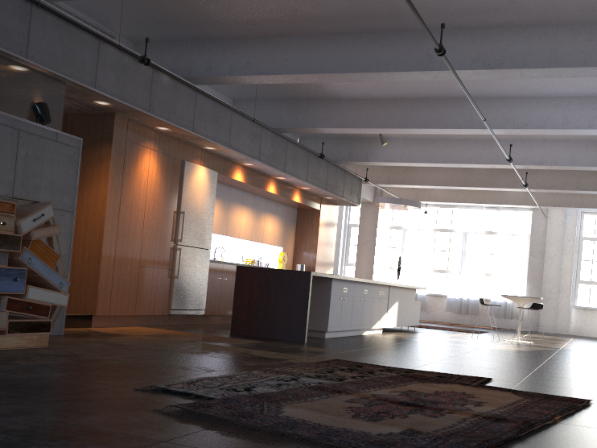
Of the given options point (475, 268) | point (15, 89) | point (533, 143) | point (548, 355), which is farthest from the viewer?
point (475, 268)

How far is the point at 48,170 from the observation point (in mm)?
7573

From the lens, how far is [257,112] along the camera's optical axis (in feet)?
42.2

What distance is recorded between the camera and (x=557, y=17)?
7.92m

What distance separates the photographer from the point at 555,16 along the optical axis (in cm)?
791

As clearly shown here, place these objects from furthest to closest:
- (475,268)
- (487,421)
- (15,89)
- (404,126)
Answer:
1. (475,268)
2. (404,126)
3. (15,89)
4. (487,421)

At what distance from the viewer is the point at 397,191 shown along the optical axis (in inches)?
814

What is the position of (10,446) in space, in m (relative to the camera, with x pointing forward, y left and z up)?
(2.92, 1.17, -0.91)

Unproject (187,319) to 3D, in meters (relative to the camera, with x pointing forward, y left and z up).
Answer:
(11.08, 1.71, -1.48)

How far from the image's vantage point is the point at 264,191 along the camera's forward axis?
13.3 m

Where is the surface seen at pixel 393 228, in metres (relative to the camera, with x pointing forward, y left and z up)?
(23.56, -3.14, -0.15)

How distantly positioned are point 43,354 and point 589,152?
10.8 metres

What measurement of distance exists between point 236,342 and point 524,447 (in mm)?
5435

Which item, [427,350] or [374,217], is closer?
[427,350]

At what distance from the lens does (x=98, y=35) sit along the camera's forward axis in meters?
8.05

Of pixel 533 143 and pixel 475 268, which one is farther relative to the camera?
pixel 475 268

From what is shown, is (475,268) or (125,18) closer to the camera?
(125,18)

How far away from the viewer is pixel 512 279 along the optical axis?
2158 centimetres

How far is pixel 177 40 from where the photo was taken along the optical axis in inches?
399

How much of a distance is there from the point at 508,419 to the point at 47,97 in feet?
18.8

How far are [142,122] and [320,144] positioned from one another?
20.9 ft

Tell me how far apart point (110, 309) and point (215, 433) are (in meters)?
6.19

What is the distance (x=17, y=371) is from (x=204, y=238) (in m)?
6.34
